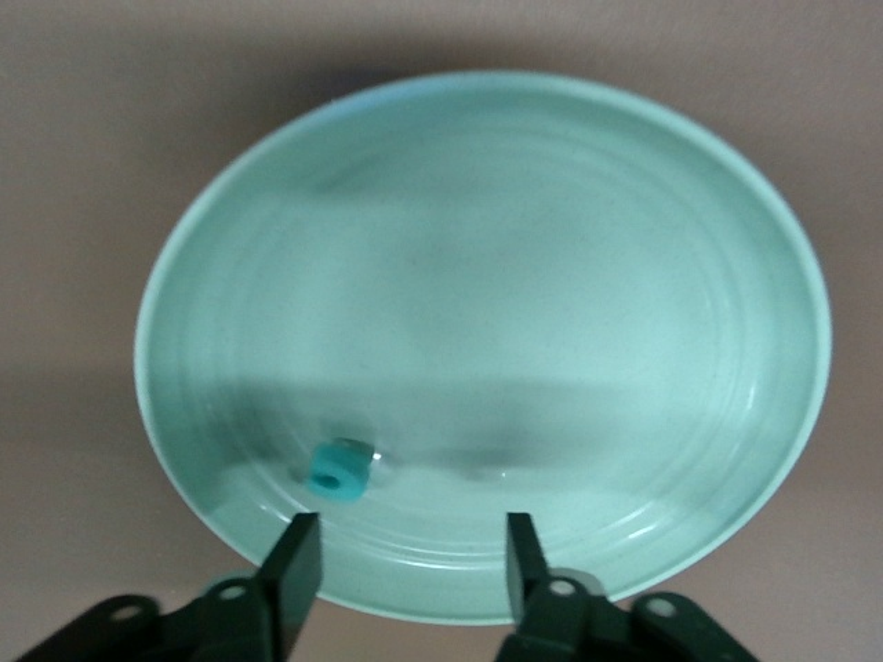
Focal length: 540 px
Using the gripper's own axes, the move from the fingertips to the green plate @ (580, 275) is 2.0 inches to the right, 3.2 inches up and 0.0 inches back.
